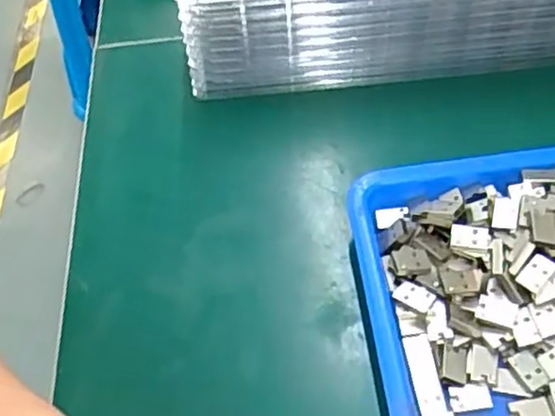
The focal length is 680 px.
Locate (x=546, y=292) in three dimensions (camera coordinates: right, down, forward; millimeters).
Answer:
(127, 40, 317)

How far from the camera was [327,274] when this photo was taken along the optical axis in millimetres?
363

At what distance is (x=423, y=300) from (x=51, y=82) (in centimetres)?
138.4

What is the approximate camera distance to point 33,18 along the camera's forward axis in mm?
1801

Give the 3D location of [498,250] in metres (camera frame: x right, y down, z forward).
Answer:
(0.109, 0.021, 0.332)

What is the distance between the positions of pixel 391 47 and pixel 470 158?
10.4 centimetres

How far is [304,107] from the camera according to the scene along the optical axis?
0.448m

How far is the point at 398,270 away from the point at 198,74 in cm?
19.4

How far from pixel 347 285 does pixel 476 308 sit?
0.068 meters

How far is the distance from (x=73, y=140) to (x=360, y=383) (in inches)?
53.99

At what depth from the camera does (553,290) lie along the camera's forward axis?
1.040 ft

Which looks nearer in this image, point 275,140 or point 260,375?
point 260,375

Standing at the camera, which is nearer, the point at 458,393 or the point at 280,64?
the point at 458,393

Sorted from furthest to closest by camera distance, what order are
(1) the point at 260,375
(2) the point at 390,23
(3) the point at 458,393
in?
(2) the point at 390,23 > (1) the point at 260,375 > (3) the point at 458,393

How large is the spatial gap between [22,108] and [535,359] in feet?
4.852

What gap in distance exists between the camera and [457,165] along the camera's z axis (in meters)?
0.367

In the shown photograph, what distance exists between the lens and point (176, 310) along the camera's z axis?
360mm

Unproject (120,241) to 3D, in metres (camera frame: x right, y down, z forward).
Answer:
(-0.086, 0.018, 0.383)

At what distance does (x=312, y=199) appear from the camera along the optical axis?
1.297ft

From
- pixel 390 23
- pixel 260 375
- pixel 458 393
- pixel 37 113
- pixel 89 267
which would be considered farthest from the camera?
pixel 37 113

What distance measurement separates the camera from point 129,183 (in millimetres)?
407

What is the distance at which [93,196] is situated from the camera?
0.408 meters

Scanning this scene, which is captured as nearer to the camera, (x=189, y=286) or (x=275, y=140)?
(x=189, y=286)
